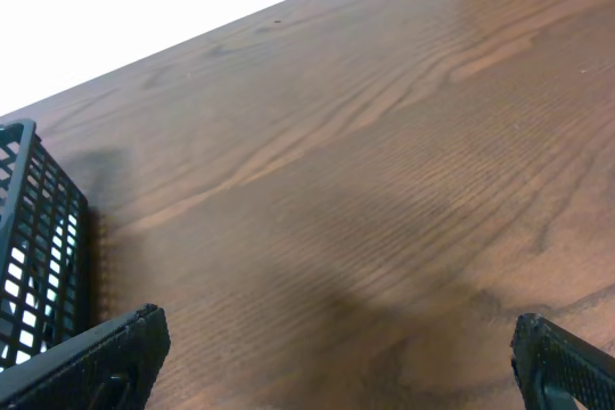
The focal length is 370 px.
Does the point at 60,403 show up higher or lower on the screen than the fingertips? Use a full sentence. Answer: The point at 60,403 is lower in the photo.
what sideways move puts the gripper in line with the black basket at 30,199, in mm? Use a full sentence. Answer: The side offset from the fingertips to the black basket at 30,199 works out to 205 millimetres left.
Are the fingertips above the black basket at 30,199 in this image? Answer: No.
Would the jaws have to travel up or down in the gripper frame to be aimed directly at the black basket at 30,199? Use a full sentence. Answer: In the end effector's frame, pointing straight at the black basket at 30,199 requires the gripper to move down.
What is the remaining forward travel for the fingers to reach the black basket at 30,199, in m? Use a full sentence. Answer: The approach depth from the fingertips to the black basket at 30,199 is about 0.149 metres.
